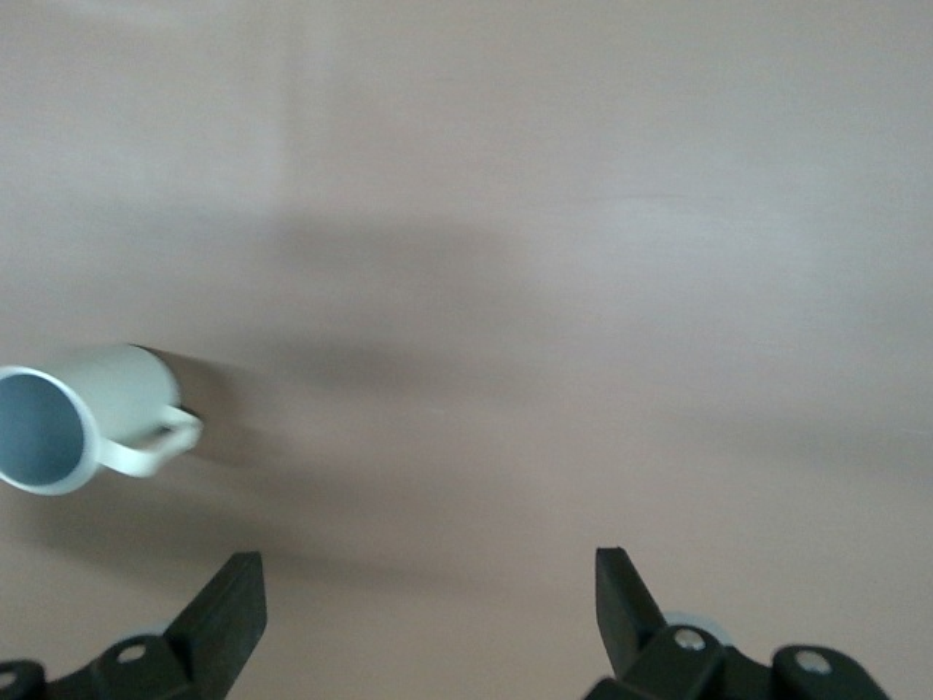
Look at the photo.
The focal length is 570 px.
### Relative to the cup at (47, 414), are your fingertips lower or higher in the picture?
Lower.

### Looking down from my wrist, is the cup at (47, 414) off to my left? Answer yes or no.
Yes.

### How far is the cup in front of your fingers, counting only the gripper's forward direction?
~22.1 cm.

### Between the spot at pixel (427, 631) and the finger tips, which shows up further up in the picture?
The finger tips.

